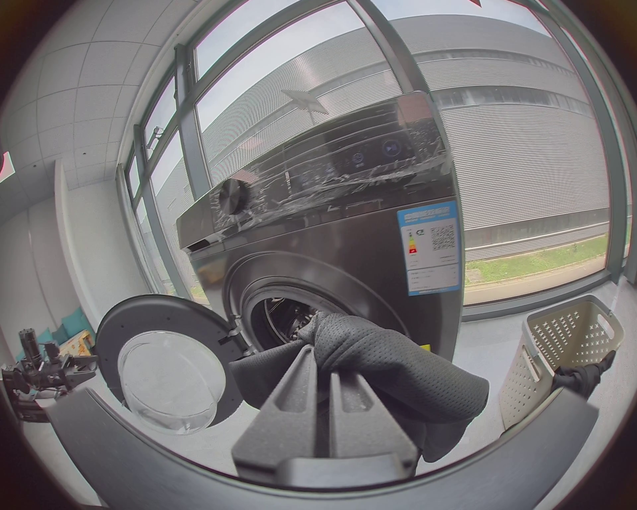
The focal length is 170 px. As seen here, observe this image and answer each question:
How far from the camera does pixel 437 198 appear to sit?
15.8 centimetres

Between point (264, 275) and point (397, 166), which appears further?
point (264, 275)

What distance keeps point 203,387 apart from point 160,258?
104.18 inches

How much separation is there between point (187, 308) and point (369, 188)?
45.4cm

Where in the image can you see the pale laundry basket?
(571,338)

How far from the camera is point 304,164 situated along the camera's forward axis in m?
0.20

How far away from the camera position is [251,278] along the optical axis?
331mm

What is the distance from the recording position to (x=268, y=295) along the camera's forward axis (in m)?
0.32

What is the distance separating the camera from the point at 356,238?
21.0 cm

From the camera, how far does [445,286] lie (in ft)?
0.61

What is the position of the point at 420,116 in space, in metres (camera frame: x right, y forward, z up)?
(0.105, 0.133, 0.145)

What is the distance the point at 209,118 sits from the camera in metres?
1.03

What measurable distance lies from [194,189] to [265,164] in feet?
4.21

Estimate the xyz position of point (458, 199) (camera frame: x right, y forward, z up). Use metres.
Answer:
(0.153, 0.152, 0.061)

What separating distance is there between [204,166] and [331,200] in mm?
1491

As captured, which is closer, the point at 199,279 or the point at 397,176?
the point at 397,176

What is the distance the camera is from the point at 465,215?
2.135ft

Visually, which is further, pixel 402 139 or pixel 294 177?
pixel 294 177
